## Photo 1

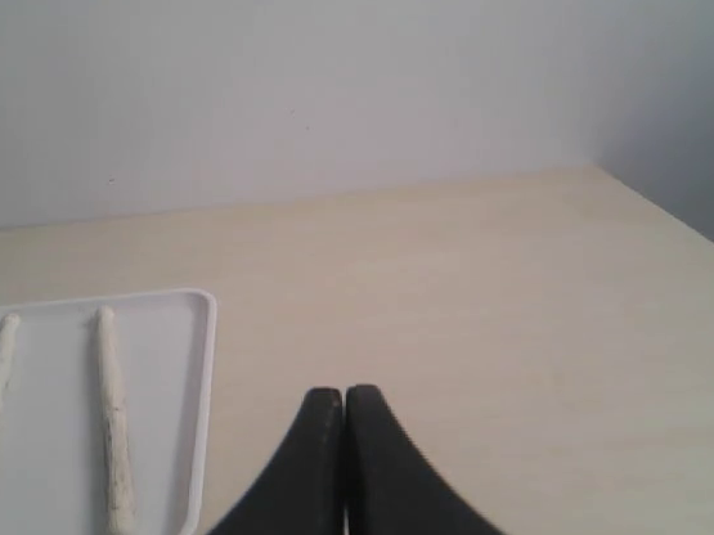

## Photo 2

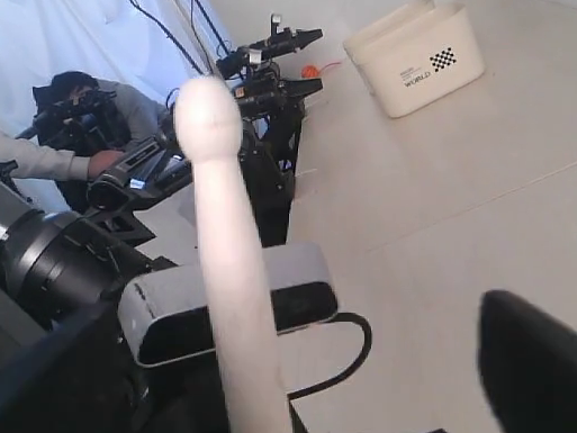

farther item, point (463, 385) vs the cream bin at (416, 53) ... The cream bin at (416, 53).
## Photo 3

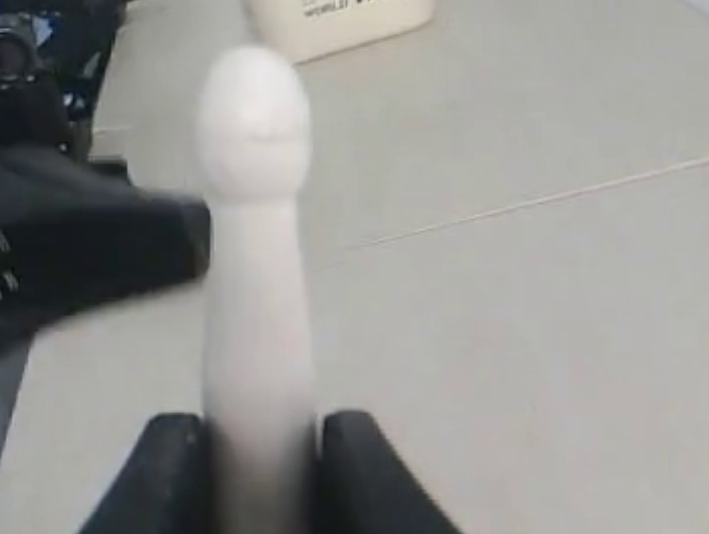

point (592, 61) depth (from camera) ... 103 cm.
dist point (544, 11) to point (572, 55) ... 14 cm.
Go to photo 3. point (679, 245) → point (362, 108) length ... 42 cm.
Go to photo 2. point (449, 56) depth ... 110 cm.
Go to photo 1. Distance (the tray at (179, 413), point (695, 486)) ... 30 cm.
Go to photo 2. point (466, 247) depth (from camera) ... 66 cm.
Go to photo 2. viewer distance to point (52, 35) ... 287 cm.
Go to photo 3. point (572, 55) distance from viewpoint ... 105 cm.
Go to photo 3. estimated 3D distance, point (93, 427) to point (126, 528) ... 63 cm.
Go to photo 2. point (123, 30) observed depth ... 281 cm.
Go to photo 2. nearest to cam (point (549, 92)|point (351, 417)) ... Point (351, 417).
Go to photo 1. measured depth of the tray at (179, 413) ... 40 cm.
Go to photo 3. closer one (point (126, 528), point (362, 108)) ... Point (126, 528).
